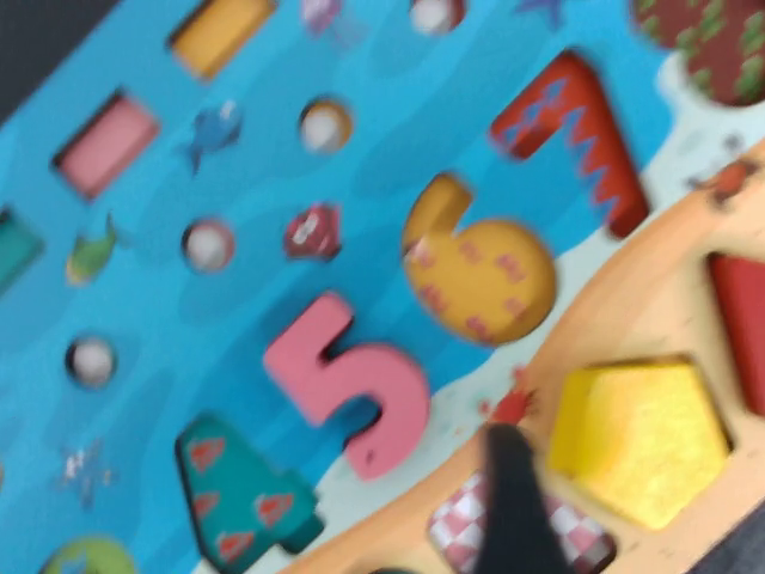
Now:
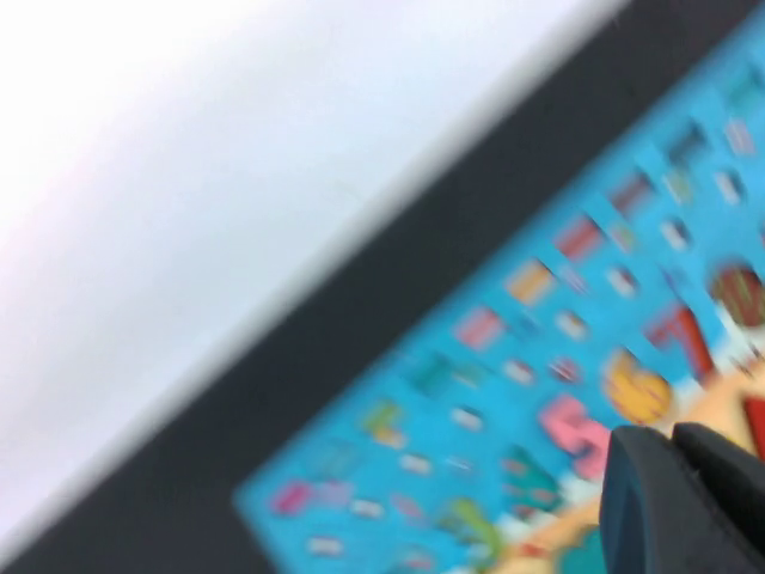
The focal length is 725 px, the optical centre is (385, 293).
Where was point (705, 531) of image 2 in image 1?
on the gripper
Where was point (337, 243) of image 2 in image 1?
out of view
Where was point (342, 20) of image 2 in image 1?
out of view
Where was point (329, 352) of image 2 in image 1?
out of view
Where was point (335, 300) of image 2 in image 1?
out of view
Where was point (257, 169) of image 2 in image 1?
out of view
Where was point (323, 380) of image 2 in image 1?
out of view
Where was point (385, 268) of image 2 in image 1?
out of view
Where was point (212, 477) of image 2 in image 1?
out of view
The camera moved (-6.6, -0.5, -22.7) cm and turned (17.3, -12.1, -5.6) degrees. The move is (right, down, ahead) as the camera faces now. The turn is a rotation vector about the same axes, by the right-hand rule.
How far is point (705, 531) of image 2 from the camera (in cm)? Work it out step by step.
In image 1: it moves with the camera, so can't triangulate
Depth by eye ≈ 8.2 cm
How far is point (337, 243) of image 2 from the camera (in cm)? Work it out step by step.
In image 1: out of view, so can't triangulate
Depth by eye ≈ 44.3 cm
